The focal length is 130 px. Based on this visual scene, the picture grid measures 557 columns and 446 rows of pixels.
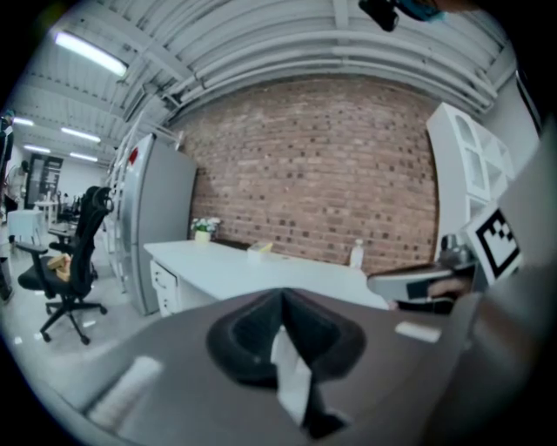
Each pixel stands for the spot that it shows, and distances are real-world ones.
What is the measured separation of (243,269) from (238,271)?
29 millimetres

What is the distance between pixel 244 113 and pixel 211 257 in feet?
4.465

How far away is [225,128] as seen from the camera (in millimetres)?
1132

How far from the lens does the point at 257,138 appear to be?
3.326 feet

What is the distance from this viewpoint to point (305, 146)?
0.888 meters

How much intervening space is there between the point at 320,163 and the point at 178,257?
3.413 ft

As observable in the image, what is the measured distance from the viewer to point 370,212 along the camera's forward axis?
29.74 inches

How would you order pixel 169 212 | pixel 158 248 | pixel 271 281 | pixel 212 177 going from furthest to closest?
pixel 212 177 → pixel 169 212 → pixel 158 248 → pixel 271 281

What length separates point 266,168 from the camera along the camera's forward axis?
0.978 m

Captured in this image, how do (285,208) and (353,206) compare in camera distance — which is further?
(285,208)

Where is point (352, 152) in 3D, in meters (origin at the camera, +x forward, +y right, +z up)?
(0.790, 0.509, 0.505)

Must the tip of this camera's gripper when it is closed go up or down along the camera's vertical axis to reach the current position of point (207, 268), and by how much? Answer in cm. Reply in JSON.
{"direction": "down", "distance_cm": 14.4}

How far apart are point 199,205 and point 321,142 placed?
123.3 cm

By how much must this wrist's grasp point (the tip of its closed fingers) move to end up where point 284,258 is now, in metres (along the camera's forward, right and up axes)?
(0.724, 0.021, -0.173)

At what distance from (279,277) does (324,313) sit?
513mm

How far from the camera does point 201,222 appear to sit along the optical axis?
3.049ft

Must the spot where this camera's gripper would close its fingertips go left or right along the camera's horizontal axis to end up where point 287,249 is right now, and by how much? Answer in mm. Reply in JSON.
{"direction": "right", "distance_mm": 48}

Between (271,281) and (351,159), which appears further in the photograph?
(351,159)

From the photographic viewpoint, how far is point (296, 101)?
0.914 meters

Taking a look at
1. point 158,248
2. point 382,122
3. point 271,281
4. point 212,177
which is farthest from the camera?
point 212,177

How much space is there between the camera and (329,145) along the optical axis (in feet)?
2.744

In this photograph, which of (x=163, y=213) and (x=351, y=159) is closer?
(x=351, y=159)

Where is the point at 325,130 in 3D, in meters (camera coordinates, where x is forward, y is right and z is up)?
(0.843, 0.350, 0.709)

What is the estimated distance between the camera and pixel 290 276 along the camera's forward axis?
56.1cm

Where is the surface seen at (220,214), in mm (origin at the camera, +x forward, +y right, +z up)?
(1103, -524, 78)

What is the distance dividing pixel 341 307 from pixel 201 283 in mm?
478

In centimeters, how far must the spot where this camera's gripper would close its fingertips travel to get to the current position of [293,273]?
53.3
